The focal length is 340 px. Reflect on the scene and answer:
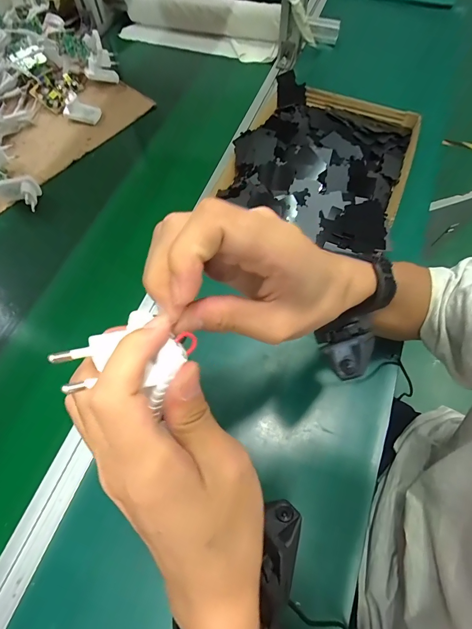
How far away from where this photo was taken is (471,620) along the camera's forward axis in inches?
10.32

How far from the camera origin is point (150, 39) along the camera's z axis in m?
0.774

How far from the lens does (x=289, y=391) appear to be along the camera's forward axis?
39.4 centimetres

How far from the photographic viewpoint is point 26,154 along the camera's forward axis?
23.57 inches

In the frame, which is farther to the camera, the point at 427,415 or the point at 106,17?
the point at 106,17

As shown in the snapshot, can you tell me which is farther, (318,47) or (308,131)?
(318,47)

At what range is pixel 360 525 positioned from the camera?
0.364 m

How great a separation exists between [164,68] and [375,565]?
42.02 inches

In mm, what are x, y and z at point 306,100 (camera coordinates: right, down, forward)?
(129, -389, 613)

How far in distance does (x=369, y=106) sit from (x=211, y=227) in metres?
0.604

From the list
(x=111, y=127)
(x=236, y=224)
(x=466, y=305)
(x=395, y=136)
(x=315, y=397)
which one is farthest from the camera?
(x=111, y=127)

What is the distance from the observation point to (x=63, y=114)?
0.629 m

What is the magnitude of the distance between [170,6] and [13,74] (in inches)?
14.69

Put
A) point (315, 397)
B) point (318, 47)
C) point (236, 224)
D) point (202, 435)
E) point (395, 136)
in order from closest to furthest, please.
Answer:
point (236, 224)
point (202, 435)
point (315, 397)
point (395, 136)
point (318, 47)

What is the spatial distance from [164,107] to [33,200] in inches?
23.00

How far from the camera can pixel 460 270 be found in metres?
0.340

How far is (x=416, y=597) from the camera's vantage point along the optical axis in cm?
36.0

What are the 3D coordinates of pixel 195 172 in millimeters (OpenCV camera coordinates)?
(-140, -490, 1160)

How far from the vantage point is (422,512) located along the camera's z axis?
0.388m

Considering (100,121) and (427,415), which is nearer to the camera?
(427,415)

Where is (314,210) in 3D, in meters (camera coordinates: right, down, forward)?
(0.111, -0.147, 0.478)

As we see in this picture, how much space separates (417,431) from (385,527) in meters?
0.145

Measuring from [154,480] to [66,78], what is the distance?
0.815 metres
